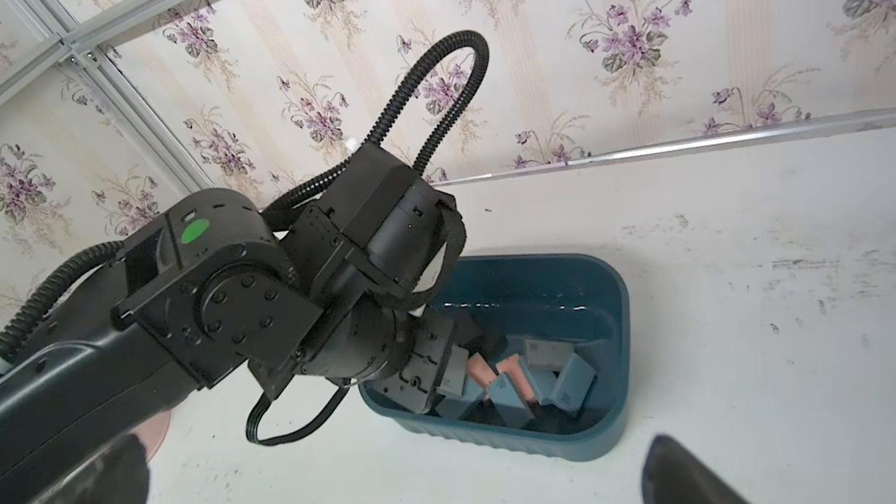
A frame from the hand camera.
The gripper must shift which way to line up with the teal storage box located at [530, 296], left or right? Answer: right
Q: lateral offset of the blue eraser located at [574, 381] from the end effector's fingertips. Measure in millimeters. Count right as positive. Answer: 162
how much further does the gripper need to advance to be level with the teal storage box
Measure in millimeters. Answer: 345
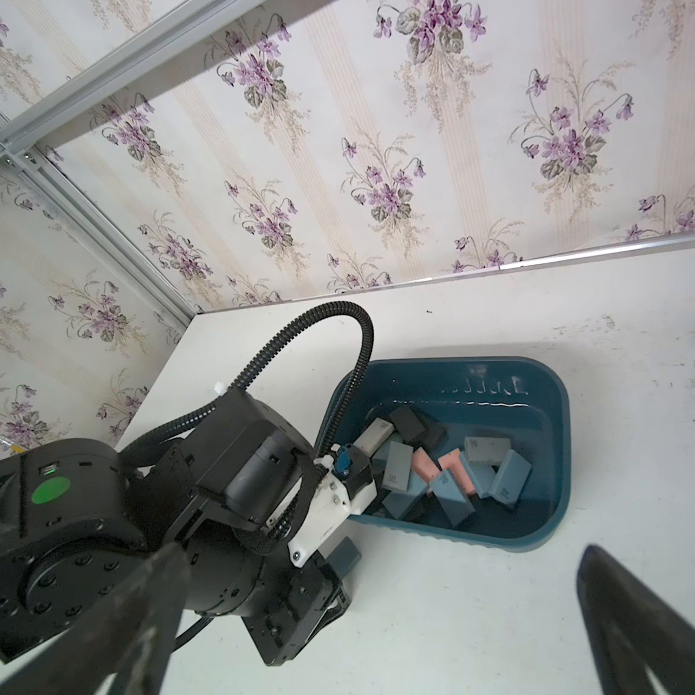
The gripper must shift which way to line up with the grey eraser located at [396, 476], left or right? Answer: right
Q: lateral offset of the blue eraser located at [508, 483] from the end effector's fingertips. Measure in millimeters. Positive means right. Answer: 120
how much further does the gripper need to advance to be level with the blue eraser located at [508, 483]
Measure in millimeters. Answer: 206
